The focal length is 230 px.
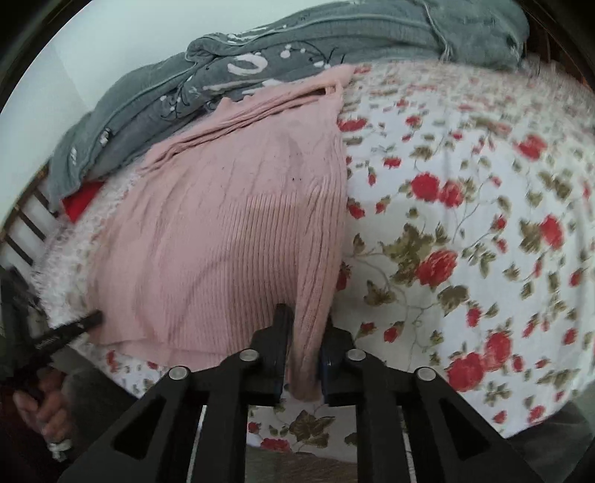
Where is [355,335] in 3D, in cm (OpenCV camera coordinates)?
(2.6, 4.0, 10.4)

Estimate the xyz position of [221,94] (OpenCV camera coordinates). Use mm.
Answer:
(-206, -406, 458)

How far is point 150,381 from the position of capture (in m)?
0.13

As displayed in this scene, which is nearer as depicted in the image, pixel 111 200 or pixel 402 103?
pixel 402 103

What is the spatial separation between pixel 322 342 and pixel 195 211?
13.2cm

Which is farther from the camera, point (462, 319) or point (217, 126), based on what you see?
point (217, 126)

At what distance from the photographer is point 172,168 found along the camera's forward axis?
0.825 ft

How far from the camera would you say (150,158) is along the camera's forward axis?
0.33 meters

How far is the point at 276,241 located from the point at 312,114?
15.5cm

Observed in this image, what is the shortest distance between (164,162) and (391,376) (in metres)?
0.39

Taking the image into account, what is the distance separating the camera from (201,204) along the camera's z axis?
6.25 inches

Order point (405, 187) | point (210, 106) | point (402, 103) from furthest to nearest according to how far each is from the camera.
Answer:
point (210, 106), point (402, 103), point (405, 187)

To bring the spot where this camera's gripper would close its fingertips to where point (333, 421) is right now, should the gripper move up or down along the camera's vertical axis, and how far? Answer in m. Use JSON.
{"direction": "down", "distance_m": 0.047}

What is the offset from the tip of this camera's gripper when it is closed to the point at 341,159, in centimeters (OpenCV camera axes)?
(2.3, -9.4, 0.2)

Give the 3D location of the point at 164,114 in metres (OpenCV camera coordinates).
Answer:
(-0.385, -0.387, 0.471)

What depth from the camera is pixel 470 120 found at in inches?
4.40

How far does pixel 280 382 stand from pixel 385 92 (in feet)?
0.90

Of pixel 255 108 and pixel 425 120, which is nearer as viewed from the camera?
pixel 425 120

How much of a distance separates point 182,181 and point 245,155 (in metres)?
0.07

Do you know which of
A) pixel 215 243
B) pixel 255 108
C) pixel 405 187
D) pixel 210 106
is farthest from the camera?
pixel 210 106

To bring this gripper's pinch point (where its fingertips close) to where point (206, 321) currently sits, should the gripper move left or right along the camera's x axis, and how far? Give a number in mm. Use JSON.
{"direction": "left", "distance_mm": 59}

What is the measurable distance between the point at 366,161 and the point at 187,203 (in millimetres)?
140

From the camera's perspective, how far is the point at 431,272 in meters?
0.09

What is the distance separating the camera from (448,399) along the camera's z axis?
50 millimetres

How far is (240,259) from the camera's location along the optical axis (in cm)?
12.3

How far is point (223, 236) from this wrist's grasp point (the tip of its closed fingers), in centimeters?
6.7

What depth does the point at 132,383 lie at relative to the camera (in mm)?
139
